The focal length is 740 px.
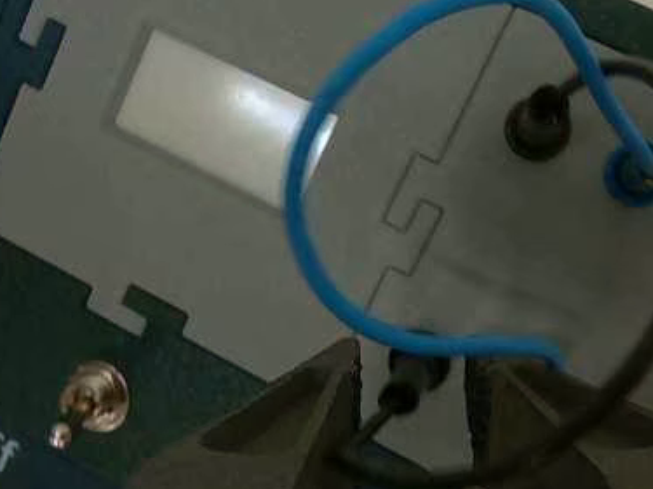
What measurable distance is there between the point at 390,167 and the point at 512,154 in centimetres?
2.7

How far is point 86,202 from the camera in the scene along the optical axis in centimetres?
18.4

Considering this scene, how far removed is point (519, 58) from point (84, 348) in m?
0.125

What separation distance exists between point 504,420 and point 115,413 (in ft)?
0.357

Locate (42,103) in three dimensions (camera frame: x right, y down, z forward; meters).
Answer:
(-0.069, -0.035, 0.185)

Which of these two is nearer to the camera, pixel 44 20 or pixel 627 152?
pixel 627 152

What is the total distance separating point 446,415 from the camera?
0.166 meters

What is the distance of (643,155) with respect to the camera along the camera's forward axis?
0.465ft

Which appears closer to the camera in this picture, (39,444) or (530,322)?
(530,322)

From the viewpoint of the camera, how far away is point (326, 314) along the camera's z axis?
6.75 inches

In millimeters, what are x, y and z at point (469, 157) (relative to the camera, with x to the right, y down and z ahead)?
(32, -19, 161)

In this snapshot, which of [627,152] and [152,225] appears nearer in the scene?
[627,152]

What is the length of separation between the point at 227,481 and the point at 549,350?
9.6 centimetres

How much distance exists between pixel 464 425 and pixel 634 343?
0.041 m

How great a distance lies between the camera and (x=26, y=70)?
7.30 inches

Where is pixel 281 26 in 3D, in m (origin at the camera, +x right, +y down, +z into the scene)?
(-0.010, -0.050, 0.169)

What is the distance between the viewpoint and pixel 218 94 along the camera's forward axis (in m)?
0.174

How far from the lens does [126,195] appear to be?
0.182 metres

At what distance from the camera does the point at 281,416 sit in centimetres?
10.1

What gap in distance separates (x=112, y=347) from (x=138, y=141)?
0.166 ft

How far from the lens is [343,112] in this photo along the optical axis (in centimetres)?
16.7
